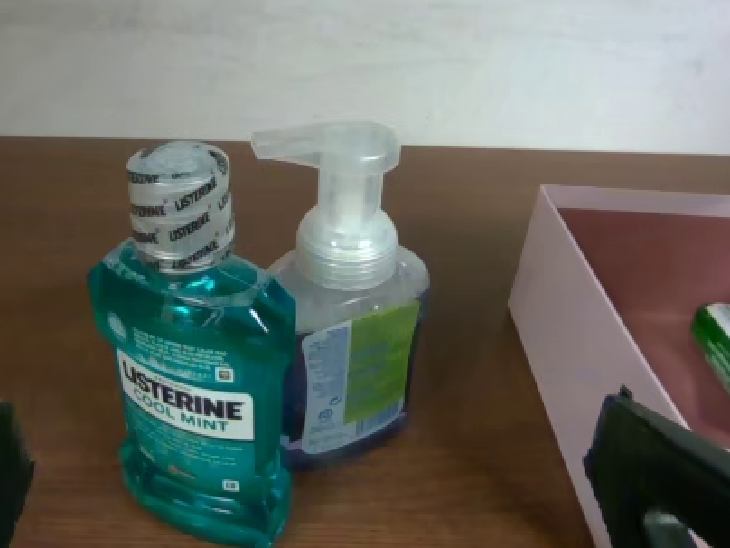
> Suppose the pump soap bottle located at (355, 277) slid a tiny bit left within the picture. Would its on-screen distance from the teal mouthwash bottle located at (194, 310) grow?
no
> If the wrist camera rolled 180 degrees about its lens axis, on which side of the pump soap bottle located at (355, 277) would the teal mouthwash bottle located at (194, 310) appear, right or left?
right
